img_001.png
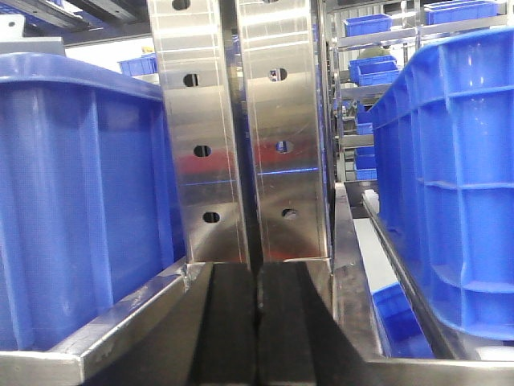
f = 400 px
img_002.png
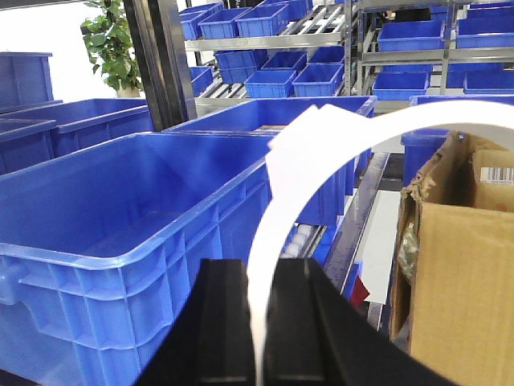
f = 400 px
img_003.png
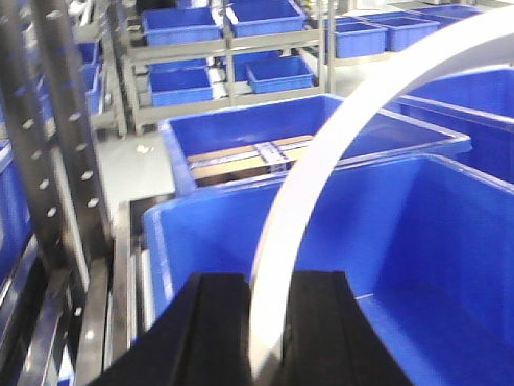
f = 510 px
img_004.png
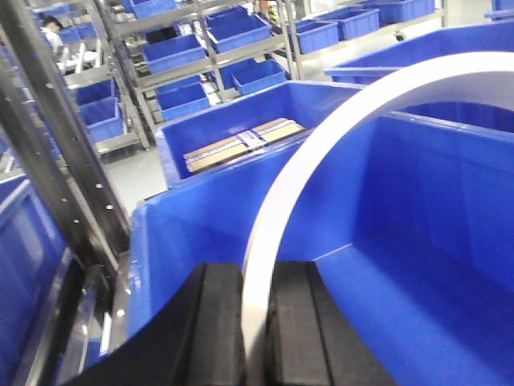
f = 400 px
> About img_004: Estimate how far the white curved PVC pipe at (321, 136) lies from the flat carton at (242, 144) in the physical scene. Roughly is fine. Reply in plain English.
The vector from the flat carton at (242, 144) to the white curved PVC pipe at (321, 136) has a length of 732 mm.
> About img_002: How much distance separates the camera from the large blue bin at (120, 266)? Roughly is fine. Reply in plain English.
Along the camera's viewing axis, the large blue bin at (120, 266) is 280 mm out.
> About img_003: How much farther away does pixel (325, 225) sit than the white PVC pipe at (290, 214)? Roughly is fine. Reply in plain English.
The depth gap between the white PVC pipe at (290, 214) and the farther pixel (325, 225) is 466 mm.
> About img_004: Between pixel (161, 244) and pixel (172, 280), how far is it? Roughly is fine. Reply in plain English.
Between pixel (172, 280) and pixel (161, 244), the distance is 40 mm.
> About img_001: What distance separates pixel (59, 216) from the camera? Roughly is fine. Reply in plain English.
Pixel (59, 216) lies at roughly 240 mm from the camera.
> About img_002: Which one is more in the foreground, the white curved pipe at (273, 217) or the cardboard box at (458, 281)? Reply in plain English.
Of the white curved pipe at (273, 217) and the cardboard box at (458, 281), the shallower in depth is the white curved pipe.
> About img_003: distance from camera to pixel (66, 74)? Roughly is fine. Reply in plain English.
Pixel (66, 74) lies at roughly 715 mm from the camera.
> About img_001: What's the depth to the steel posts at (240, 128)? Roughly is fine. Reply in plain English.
The z-distance from the camera to the steel posts at (240, 128) is 297 mm.
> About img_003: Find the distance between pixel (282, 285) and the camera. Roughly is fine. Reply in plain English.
The z-distance from the camera to pixel (282, 285) is 102 mm.
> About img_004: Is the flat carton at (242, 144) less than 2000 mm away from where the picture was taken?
yep
